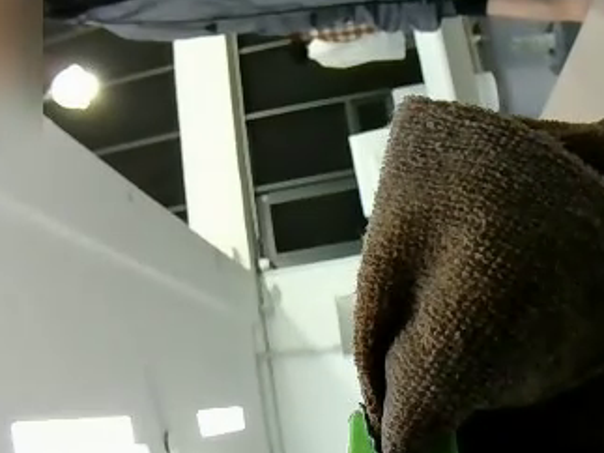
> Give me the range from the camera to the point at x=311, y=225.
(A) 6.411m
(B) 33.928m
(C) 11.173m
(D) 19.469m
(A) 6.411m
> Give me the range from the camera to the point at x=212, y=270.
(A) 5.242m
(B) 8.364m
(A) 5.242m
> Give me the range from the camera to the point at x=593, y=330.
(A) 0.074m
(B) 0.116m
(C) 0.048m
(B) 0.116m
